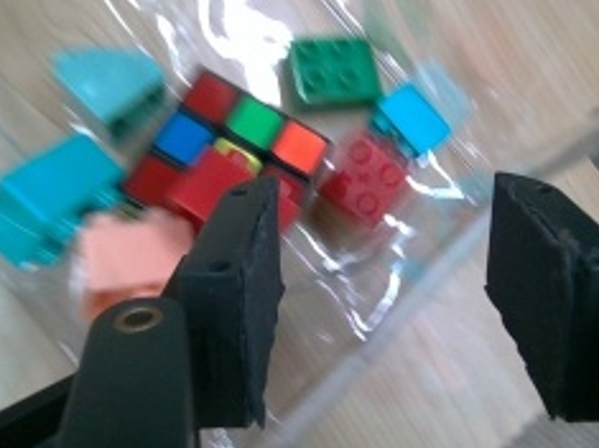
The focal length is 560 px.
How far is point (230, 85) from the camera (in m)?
0.197
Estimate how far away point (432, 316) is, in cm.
25.6
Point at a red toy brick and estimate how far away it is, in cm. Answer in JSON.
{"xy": [363, 187], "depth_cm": 21.7}
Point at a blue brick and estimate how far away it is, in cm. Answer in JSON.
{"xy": [184, 136], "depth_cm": 18.7}
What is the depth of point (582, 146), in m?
0.310
